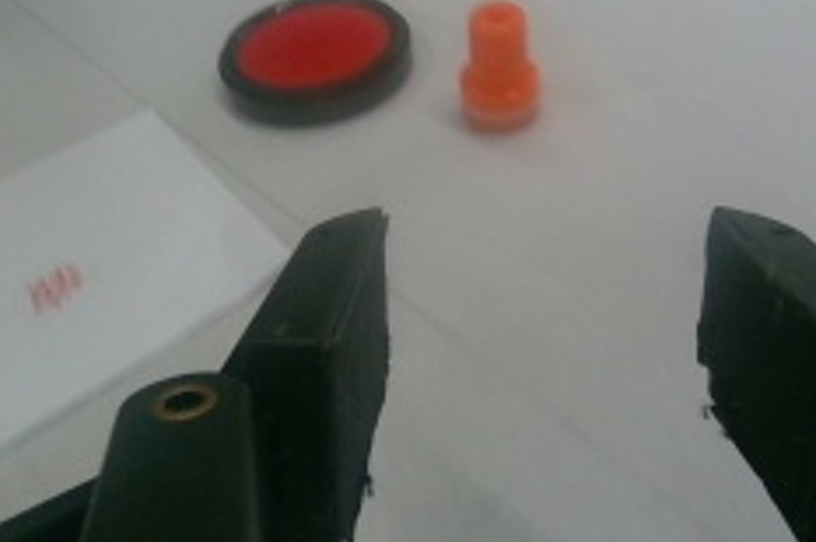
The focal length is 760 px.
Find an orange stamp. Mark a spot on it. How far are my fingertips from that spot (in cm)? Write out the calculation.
Where the fingertips would meet: at (538, 270), depth ≈ 11.2 cm
Orange stamp: at (499, 71), depth ≈ 24.7 cm
Ahead = object depth − fingertip depth = 24.7 − 11.2 = 13.5 cm
Right of the fingertips ≈ -0.2 cm
Down from the fingertips ≈ -5.7 cm
Total distance = √(ahead² + right² + down²) = √(13.5² + (-0.2)² + (-5.7)²) = 14.7 cm
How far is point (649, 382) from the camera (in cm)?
18.2
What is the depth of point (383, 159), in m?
0.25
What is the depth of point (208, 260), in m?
0.22
